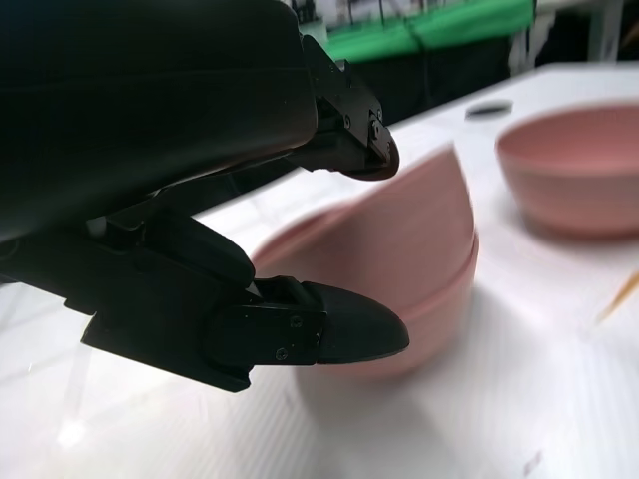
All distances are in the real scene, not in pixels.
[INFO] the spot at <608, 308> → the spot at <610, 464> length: 87 mm
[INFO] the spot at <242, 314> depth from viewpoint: 96 mm
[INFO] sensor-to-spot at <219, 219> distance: 452 mm
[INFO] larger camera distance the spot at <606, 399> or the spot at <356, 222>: the spot at <606, 399>
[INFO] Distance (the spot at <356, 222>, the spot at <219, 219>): 347 mm
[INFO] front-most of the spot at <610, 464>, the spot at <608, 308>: the spot at <610, 464>
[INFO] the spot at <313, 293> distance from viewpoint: 114 mm
